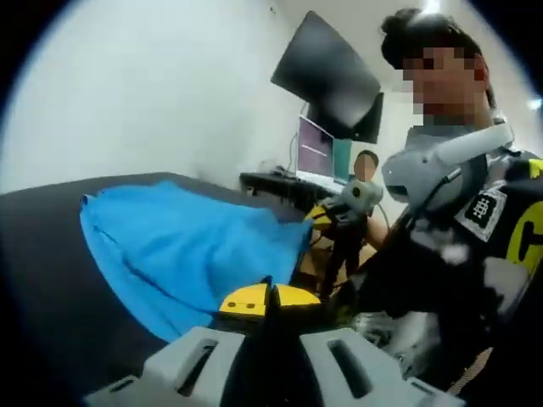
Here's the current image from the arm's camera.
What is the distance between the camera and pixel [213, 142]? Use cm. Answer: 102 centimetres.
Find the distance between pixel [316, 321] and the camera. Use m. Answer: 0.07 metres.
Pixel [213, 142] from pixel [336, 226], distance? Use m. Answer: 0.94 metres.
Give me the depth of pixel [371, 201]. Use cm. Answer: 36 centimetres.
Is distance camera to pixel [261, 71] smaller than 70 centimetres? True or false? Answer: False.
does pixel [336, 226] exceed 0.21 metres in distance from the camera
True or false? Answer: True.
